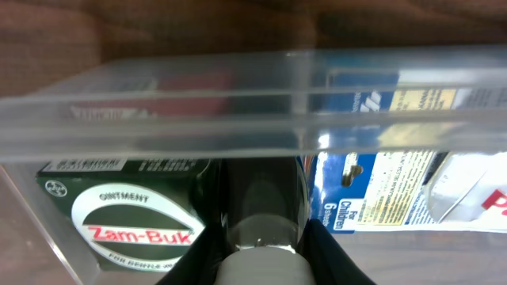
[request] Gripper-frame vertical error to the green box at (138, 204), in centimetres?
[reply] up by 1.4 centimeters
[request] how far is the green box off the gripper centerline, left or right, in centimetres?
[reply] left by 4.0 centimeters
